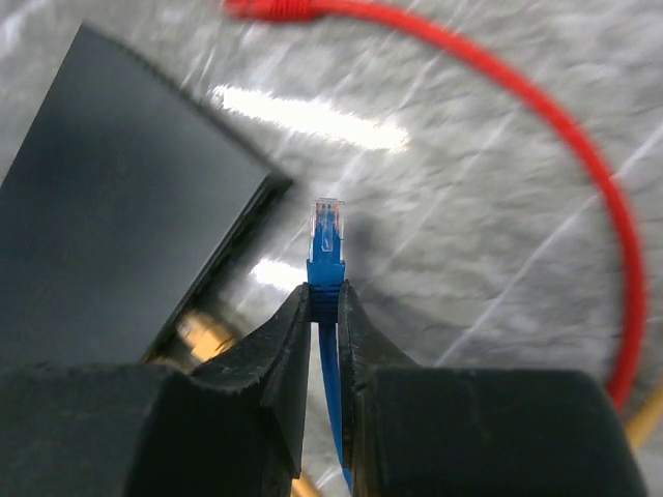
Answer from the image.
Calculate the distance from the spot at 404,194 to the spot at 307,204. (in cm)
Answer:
around 4.0 cm
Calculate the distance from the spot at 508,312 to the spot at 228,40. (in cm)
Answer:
around 15.6 cm
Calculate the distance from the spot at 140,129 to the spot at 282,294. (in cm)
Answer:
around 8.5 cm
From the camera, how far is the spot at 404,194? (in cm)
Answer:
around 15.6 cm
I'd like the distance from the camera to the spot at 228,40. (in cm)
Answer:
around 17.0 cm
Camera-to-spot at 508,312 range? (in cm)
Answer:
around 15.0 cm
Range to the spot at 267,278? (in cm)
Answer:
around 17.4 cm
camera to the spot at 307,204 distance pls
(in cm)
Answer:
around 16.7 cm
